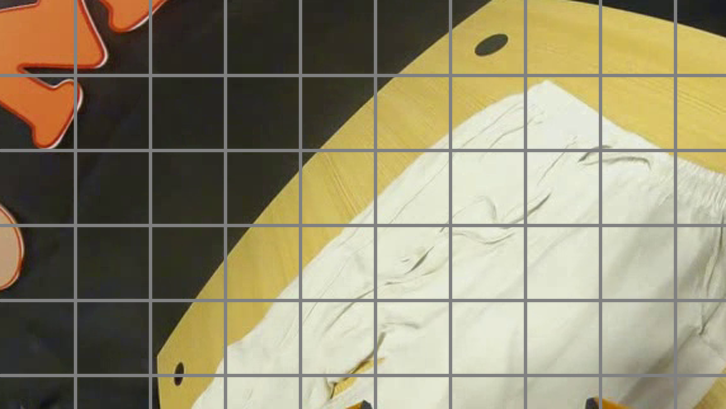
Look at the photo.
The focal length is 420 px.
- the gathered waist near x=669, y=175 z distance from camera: 23.5 centimetres.
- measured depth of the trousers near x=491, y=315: 27.7 centimetres.
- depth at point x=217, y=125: 55.6 centimetres.
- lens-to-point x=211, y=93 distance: 52.0 centimetres.
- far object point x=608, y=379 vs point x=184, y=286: Point x=184, y=286.
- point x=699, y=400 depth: 14.6 centimetres.
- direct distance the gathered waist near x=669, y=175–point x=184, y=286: 75.5 centimetres.
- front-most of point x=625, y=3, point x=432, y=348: Point x=432, y=348.
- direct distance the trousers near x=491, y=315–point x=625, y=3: 67.9 centimetres.
